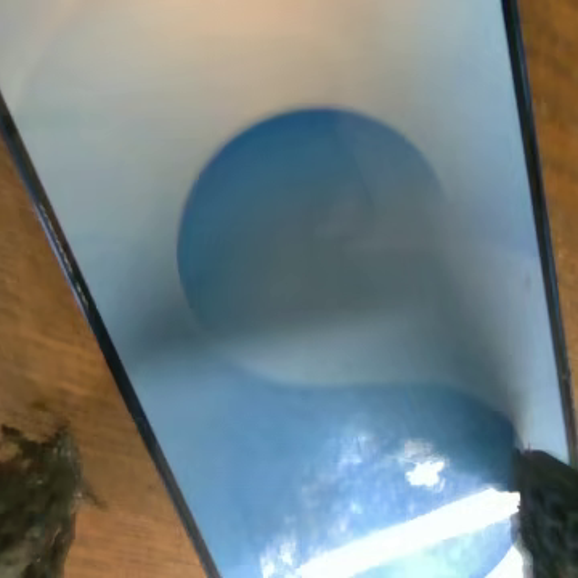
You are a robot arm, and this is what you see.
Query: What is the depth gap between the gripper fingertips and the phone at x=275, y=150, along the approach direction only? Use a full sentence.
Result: Ignoring sideways offset, the phone at x=275, y=150 is ahead of the fingertips along the tool axis by 0.016 meters.
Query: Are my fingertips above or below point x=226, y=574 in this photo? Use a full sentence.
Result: In the photo, the fingertips are above point x=226, y=574.
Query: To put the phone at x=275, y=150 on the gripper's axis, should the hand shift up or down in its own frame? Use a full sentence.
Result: To aim directly at the phone at x=275, y=150, the end effector must shift, in its own frame, up.
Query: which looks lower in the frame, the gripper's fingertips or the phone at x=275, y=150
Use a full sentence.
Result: In the frame, the gripper's fingertips appear lower than the phone at x=275, y=150.
